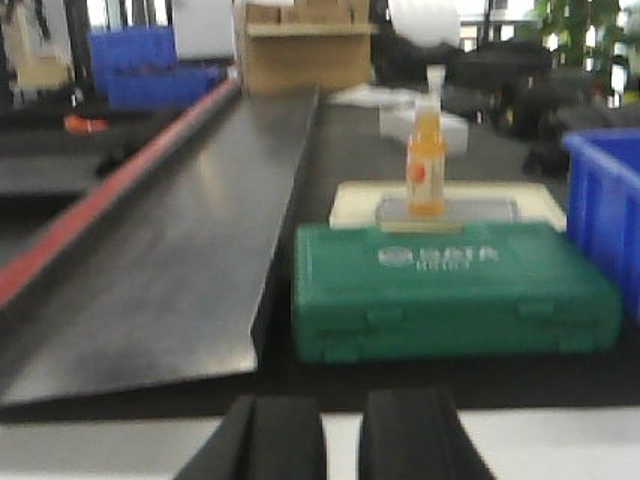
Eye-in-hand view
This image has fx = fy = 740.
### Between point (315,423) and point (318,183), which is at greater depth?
Point (318,183).

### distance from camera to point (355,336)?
Around 75.8 centimeters.

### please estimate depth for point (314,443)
Around 10.1 centimeters.

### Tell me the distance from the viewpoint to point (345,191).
Around 138.0 centimeters.

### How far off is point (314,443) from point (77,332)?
Around 76.5 centimeters.

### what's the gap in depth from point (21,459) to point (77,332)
Around 11.2 centimeters.

